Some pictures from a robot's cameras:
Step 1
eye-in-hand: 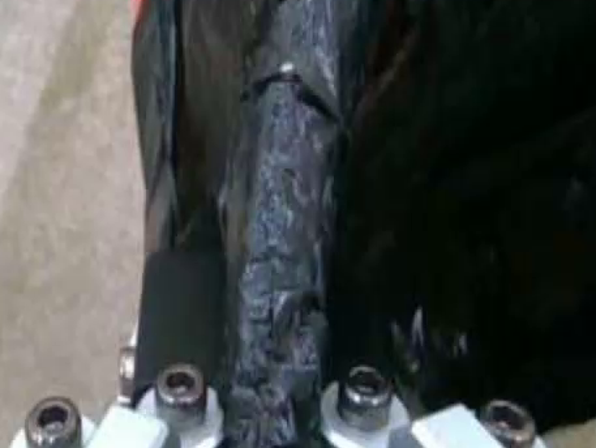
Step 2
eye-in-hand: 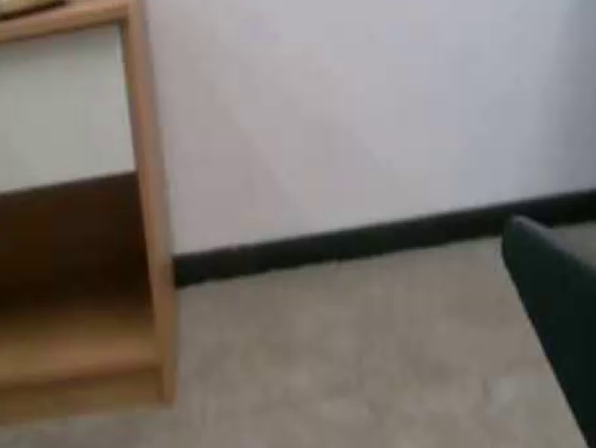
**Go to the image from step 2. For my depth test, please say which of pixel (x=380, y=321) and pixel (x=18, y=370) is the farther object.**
pixel (x=380, y=321)

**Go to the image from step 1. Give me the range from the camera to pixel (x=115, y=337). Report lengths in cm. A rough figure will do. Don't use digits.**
forty-seven centimetres

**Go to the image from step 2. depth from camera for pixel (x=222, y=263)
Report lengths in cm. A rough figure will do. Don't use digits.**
one hundred twenty-one centimetres

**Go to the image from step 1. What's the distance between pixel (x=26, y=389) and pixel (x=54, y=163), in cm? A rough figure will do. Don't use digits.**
sixteen centimetres

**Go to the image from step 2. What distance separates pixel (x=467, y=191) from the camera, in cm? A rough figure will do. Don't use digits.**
one hundred twenty-six centimetres

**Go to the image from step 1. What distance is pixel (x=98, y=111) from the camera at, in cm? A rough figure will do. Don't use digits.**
fifty-six centimetres

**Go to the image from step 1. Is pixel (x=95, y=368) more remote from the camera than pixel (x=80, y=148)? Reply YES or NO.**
NO

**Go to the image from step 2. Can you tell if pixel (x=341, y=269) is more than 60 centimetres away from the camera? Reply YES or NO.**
YES

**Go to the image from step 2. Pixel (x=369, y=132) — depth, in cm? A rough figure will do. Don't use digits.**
one hundred twenty centimetres

